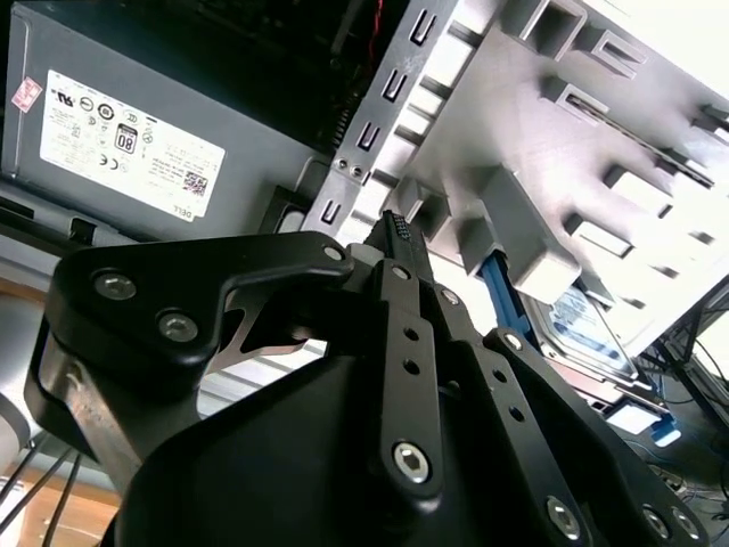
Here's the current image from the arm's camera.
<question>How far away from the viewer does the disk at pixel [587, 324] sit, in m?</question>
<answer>0.321</answer>
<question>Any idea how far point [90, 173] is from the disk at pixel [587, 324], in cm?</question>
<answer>32.0</answer>
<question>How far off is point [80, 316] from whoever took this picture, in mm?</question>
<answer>69</answer>
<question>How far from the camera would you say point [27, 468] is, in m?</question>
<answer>0.494</answer>
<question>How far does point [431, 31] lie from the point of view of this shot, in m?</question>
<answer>0.160</answer>
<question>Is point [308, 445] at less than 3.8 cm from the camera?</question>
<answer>nope</answer>
